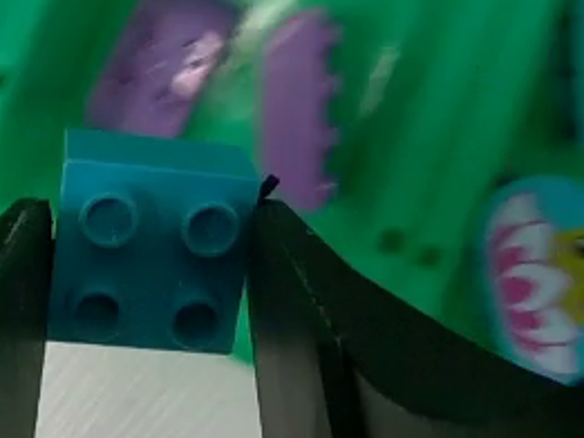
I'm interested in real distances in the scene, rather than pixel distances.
The distance from point x=430, y=242 to point x=330, y=235 is 2.6 inches.
The distance from point x=526, y=112 to point x=10, y=119 is 6.5 inches.
The distance from point x=314, y=389 to point x=341, y=313 is 0.5 inches.
In this image, the depth of point x=341, y=313 is roughly 3.8 inches.
As for point x=330, y=235 and point x=439, y=251, the farther away is point x=330, y=235.
Along the camera's viewing axis, point x=430, y=242 is 9.0 inches out.
Point x=10, y=119 and point x=314, y=389 differ in depth, and the closer of them is point x=314, y=389.
